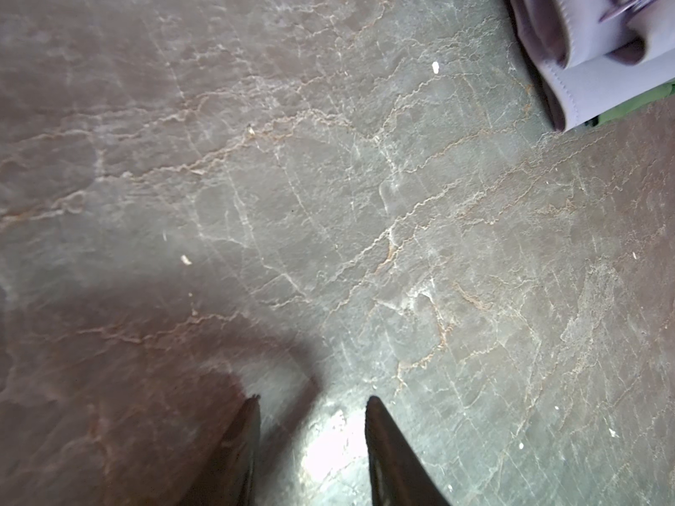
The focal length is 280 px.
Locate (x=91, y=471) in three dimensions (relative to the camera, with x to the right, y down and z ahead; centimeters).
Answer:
(-6.9, 5.8, 7.5)

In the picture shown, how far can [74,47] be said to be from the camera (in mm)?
86

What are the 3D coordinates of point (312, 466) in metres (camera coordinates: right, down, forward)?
(-0.010, 0.074, 0.105)

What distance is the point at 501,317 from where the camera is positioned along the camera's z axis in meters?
0.169

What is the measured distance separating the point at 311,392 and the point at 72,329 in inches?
3.14

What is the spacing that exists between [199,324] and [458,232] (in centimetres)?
13.6

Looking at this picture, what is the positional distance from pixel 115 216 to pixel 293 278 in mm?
63

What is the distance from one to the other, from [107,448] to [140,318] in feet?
0.114

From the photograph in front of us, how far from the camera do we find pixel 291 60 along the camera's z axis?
12.6 centimetres

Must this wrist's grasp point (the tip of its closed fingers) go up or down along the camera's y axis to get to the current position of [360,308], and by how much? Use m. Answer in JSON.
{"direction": "up", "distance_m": 0.027}

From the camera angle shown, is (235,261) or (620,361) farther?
(620,361)

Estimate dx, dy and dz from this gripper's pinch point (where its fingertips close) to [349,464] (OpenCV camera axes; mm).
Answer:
(13, 28, 17)

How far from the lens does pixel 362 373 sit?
0.397ft

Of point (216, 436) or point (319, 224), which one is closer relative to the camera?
point (216, 436)

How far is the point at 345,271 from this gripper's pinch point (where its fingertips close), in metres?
0.052

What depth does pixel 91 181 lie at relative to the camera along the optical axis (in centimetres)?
8.3

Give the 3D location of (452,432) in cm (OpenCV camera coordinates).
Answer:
(5.3, 7.9, 14.0)

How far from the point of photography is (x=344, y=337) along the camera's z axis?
119 millimetres

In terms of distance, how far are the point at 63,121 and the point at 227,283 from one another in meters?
0.070

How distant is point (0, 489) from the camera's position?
65 millimetres

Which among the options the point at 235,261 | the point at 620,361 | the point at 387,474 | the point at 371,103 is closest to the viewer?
the point at 387,474

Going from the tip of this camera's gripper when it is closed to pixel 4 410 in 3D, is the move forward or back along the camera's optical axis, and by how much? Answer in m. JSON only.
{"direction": "back", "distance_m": 0.028}

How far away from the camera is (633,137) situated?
0.986ft

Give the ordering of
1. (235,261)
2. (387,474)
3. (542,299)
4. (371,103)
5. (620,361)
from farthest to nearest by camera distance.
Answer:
(620,361) > (542,299) > (371,103) > (235,261) > (387,474)

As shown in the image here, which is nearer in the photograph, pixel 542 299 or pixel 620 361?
pixel 542 299

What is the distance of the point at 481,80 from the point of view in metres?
0.194

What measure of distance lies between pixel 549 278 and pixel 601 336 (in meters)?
0.065
